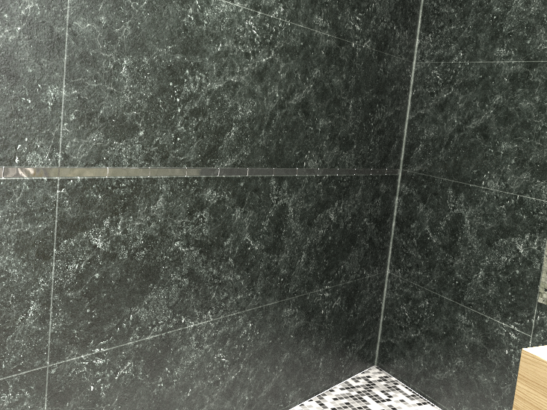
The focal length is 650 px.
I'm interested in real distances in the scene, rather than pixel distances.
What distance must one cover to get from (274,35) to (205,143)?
1.65 ft

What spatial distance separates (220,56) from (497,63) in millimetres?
1245

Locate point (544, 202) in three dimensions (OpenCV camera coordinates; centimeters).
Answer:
(107, -1, 245)

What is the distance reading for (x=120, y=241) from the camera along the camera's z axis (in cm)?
204

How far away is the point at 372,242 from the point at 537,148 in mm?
1024

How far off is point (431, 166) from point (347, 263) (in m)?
0.63

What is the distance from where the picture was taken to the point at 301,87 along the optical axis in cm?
259

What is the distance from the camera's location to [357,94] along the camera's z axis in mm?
2911

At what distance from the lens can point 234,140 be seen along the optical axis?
2344 mm

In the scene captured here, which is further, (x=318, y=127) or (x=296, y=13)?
(x=318, y=127)

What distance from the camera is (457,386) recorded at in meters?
2.89

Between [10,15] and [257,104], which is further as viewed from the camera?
[257,104]

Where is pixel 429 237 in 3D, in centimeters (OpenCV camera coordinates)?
(75, 16, 311)

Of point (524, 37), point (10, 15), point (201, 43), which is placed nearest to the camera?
point (10, 15)

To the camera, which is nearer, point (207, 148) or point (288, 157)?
point (207, 148)

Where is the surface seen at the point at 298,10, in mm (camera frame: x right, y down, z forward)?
(98, -733, 2497)

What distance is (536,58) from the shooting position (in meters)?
2.52

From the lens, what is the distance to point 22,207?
179 centimetres

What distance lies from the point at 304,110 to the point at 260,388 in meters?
1.15

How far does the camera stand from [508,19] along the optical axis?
267cm

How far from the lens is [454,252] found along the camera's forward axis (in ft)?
9.64

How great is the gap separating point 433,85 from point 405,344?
4.31ft

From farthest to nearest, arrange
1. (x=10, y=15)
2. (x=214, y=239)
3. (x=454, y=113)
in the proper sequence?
(x=454, y=113) > (x=214, y=239) > (x=10, y=15)
